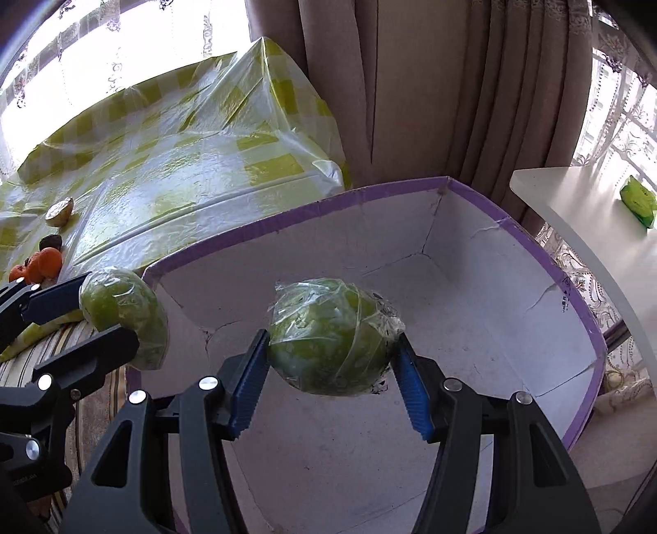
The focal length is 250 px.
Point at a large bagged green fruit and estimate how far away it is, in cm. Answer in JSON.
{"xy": [334, 334], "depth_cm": 9.5}
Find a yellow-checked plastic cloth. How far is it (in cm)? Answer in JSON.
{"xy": [204, 149], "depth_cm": 31.7}
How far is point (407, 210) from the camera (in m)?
0.24
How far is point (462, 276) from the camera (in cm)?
26.8
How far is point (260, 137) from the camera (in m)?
0.32
